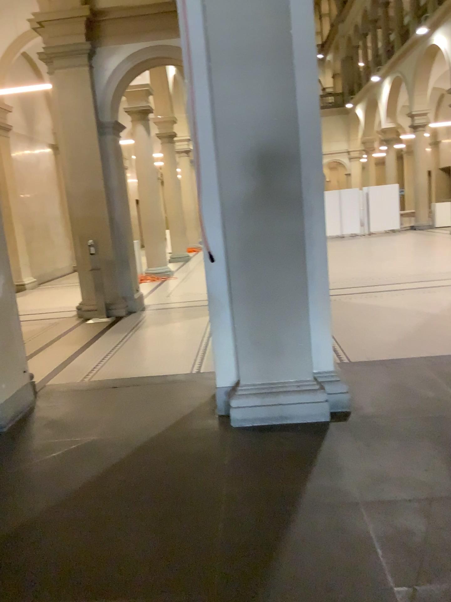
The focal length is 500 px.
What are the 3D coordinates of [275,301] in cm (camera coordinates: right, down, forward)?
(36, 5, 357)

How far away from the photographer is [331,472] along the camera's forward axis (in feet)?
9.50

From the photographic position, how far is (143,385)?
467 cm

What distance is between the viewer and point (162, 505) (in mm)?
2729

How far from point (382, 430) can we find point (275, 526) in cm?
123

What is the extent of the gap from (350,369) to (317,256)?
1.35 m

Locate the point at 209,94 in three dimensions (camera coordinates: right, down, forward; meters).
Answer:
(-0.11, -1.37, 3.43)

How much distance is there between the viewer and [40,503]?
2846mm

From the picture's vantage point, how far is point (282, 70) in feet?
10.9

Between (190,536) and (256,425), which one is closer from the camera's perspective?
(190,536)

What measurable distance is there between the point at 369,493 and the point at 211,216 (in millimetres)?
2057

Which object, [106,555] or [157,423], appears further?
[157,423]

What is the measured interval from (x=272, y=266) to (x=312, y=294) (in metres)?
0.39

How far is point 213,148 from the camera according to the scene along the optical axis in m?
3.49

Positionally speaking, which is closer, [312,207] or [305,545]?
[305,545]

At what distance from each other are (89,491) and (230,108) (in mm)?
2584

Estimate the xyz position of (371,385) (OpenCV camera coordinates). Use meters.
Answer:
(1.21, 0.75, 4.13)

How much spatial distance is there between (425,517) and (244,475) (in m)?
1.01

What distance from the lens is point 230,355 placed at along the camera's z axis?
12.3ft

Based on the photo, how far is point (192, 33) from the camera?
135 inches

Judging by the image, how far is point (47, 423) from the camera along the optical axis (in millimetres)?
3994

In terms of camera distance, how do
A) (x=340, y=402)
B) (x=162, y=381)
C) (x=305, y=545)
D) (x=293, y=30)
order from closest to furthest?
(x=305, y=545) → (x=293, y=30) → (x=340, y=402) → (x=162, y=381)

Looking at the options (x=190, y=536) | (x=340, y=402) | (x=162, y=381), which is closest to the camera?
(x=190, y=536)
